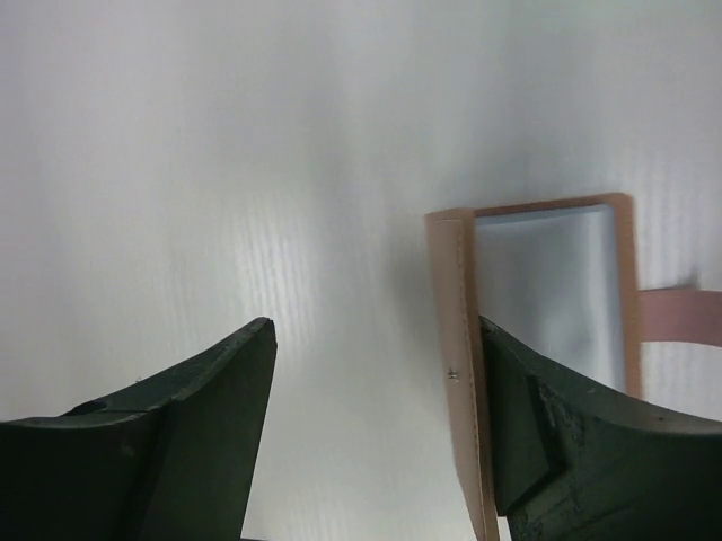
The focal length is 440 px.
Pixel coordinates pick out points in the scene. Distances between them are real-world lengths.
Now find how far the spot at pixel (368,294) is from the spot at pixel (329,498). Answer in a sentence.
In the real scene, the spot at pixel (329,498) and the spot at pixel (368,294) are separated by 0.111 m, point to point.

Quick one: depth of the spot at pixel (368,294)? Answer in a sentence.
From where the picture was taken, the spot at pixel (368,294) is about 0.207 m away.

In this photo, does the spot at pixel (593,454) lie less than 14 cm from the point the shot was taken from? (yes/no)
yes

